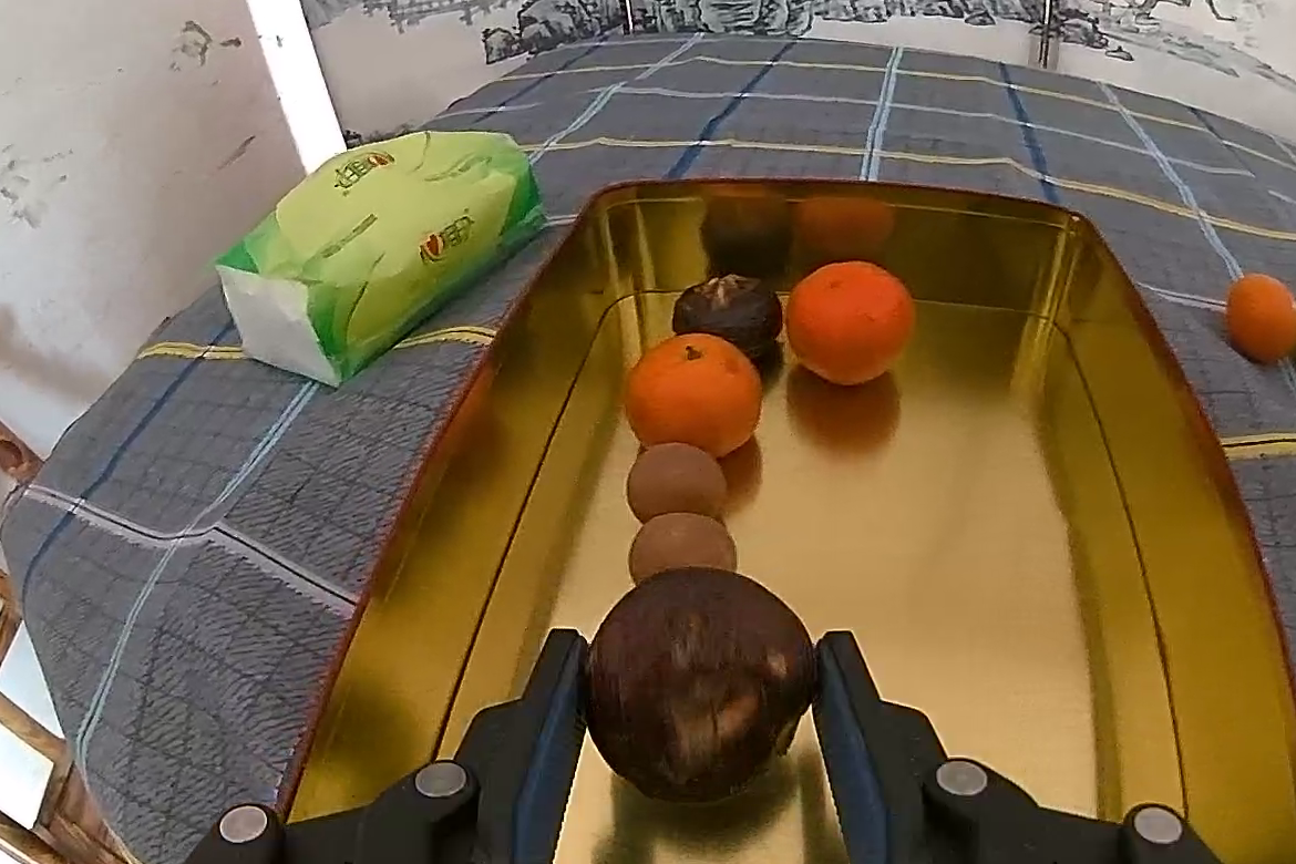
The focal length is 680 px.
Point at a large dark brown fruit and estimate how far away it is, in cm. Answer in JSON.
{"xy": [701, 709], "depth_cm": 9.4}
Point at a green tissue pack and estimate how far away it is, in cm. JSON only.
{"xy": [386, 255], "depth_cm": 23.2}
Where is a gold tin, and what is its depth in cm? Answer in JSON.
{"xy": [1183, 499], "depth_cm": 13.7}
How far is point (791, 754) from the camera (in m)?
0.14
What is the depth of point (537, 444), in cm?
19.2
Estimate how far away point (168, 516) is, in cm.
20.3
